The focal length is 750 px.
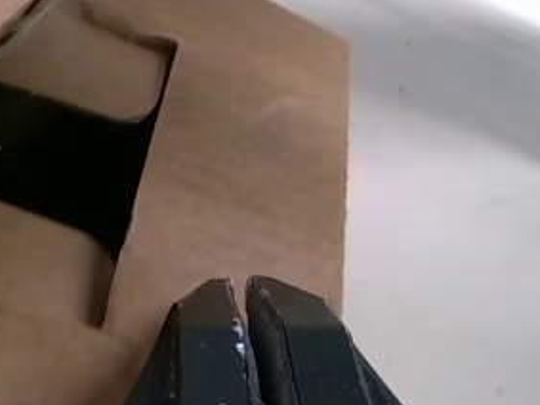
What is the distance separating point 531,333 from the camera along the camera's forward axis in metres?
0.227

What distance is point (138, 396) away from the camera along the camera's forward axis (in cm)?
6.9

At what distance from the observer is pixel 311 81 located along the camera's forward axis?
141mm

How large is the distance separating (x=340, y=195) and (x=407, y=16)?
0.687 feet

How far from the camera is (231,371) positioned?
7.0 cm

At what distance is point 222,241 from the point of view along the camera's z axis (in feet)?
0.365

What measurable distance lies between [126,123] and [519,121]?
0.219m

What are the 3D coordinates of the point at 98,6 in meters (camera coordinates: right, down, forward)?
(-0.028, -0.032, 0.122)

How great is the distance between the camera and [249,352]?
7.5 cm

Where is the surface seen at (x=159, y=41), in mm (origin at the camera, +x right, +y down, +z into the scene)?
(-19, -27, 127)

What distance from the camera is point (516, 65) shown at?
12.88 inches

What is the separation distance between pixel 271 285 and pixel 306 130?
4.8 centimetres

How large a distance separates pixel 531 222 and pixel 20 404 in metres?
0.213

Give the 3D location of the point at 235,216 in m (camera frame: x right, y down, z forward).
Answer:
(-0.005, 0.002, 0.115)

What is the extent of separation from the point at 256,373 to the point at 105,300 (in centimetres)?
3.1

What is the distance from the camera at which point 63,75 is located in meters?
0.113

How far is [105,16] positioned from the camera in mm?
122
